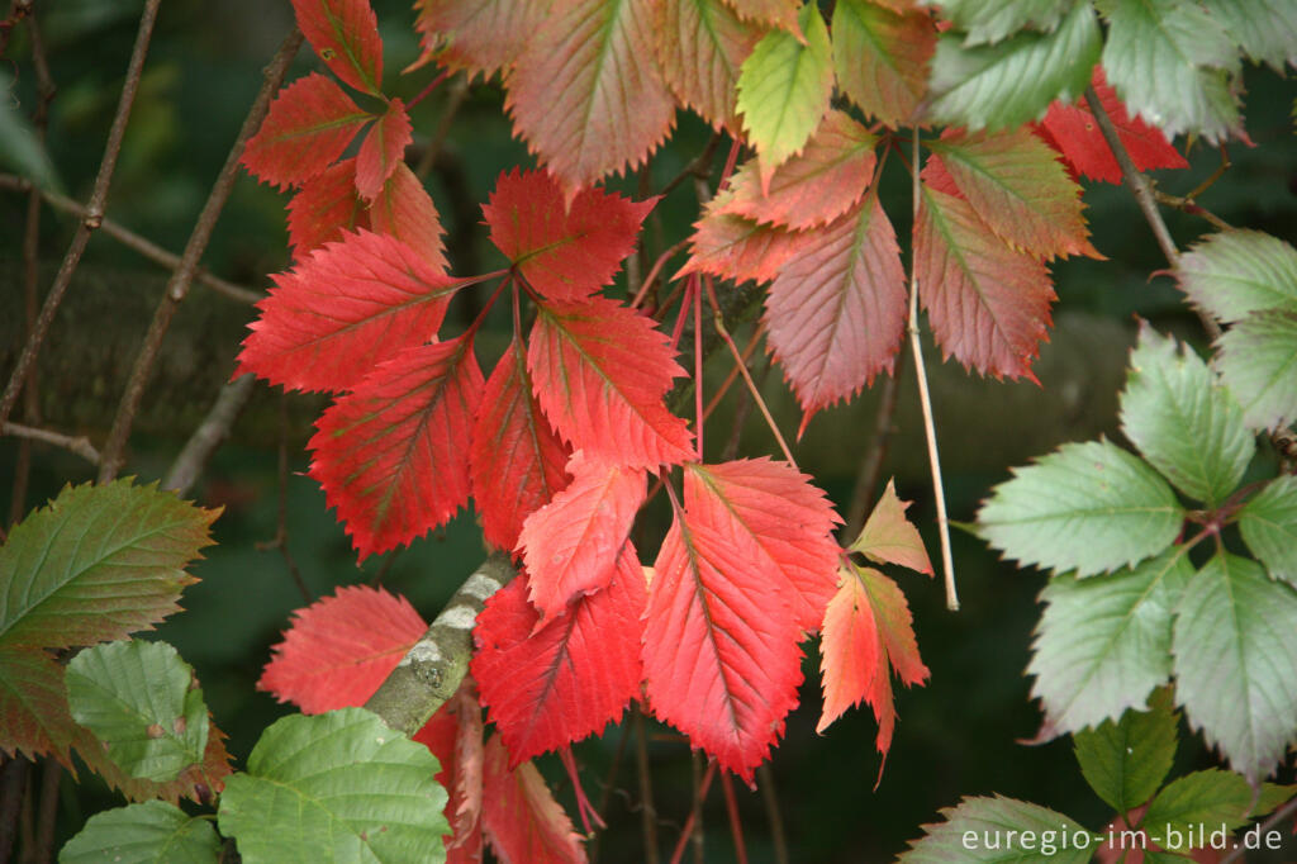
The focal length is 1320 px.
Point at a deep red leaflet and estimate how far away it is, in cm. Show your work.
Pixel: (559, 660)
Edges: (494, 722), (642, 583)
Apparent size = sqrt((642 - 494)^2 + (722 - 583)^2) = 203 px
True size ≈ 6.9 cm
Depth = focal length * true size / apparent size = 1320 * 6.9 / 203 = 44.9 cm
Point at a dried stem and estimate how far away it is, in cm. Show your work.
Pixel: (193, 261)
Edges: (99, 479), (293, 28)
Apparent size = sqrt((293 - 99)^2 + (479 - 28)^2) = 491 px
True size ≈ 20.4 cm
Depth = focal length * true size / apparent size = 1320 * 20.4 / 491 = 54.8 cm
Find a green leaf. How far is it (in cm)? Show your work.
Pixel: (1082, 511)
Edges: (978, 517), (1178, 503)
Apparent size = sqrt((1178 - 978)^2 + (517 - 503)^2) = 200 px
True size ≈ 6.0 cm
Depth = focal length * true size / apparent size = 1320 * 6.0 / 200 = 39.6 cm
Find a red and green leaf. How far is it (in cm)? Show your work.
Pixel: (399, 446)
Edges: (354, 542), (460, 337)
Apparent size = sqrt((460 - 354)^2 + (542 - 337)^2) = 231 px
True size ≈ 8.0 cm
Depth = focal length * true size / apparent size = 1320 * 8.0 / 231 = 45.7 cm
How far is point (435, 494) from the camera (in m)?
0.462
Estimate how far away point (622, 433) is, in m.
0.435
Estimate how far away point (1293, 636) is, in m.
0.382
